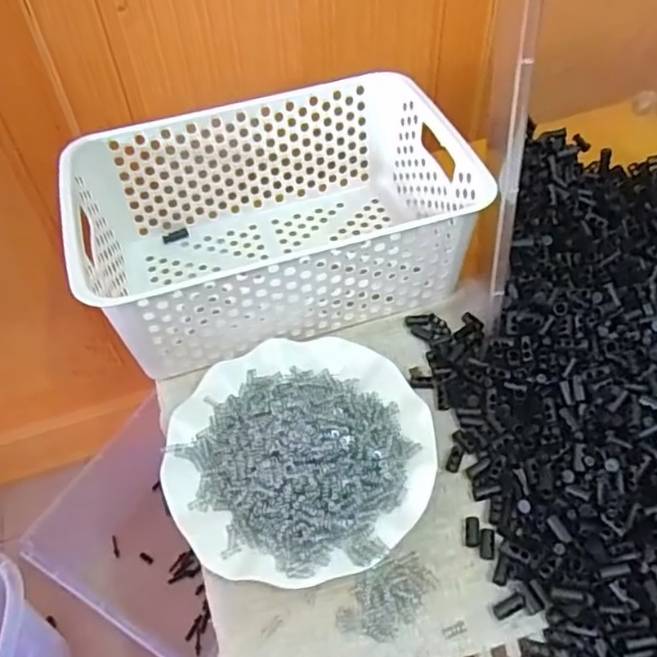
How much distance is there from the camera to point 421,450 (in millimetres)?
435

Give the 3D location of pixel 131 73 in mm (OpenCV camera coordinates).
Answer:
(-186, -240, 594)

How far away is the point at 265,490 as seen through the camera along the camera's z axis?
40.6cm

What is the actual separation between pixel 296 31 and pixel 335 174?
0.474ft

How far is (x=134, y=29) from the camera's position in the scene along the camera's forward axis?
1.854 feet

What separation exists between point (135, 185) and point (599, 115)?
0.51 m

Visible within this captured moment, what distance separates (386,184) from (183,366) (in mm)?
282

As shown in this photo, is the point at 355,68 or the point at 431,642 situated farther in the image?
the point at 355,68

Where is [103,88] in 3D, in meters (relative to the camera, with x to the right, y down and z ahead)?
(-0.213, -0.227, 0.596)

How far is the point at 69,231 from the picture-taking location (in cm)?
45.7

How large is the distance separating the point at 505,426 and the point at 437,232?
14.8 centimetres

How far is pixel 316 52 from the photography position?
2.104 feet

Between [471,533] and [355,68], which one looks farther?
[355,68]

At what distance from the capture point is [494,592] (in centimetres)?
39.0

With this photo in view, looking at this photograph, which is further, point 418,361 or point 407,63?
point 407,63

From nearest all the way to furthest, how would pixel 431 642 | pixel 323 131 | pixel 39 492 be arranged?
pixel 431 642
pixel 323 131
pixel 39 492

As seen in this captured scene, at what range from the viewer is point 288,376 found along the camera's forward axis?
1.580ft

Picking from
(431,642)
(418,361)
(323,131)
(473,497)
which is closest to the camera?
(431,642)

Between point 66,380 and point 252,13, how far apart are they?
21.13 inches

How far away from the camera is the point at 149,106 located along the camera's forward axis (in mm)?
621

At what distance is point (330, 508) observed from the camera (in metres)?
0.40

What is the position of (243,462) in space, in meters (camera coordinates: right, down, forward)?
(-0.057, 0.090, 0.421)

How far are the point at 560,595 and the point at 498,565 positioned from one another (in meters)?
0.04
